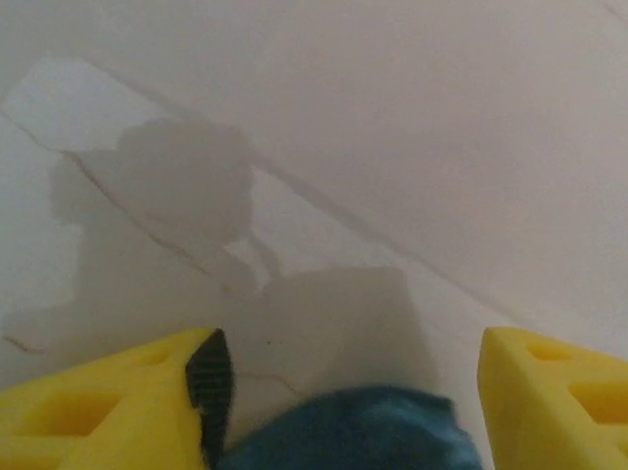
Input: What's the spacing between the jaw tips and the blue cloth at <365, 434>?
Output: 0.017 m.
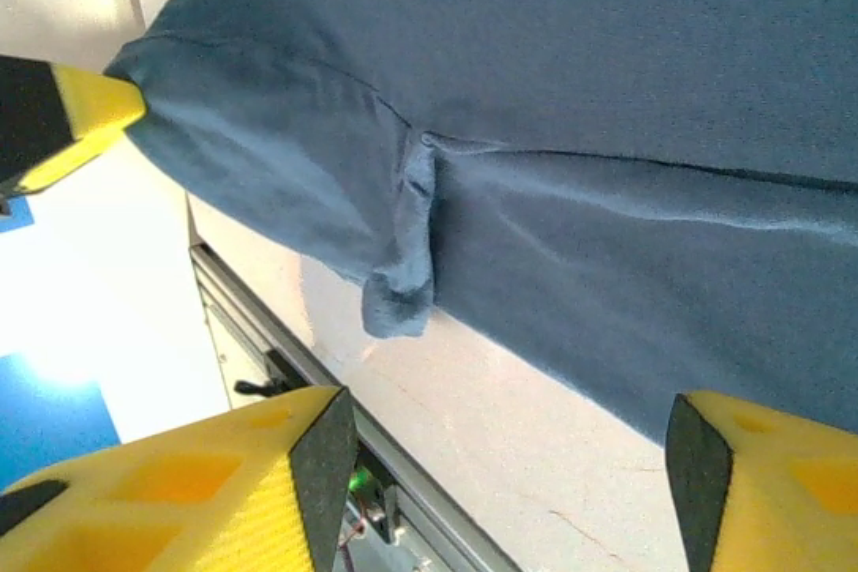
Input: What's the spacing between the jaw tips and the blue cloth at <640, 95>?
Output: 0.110 m.
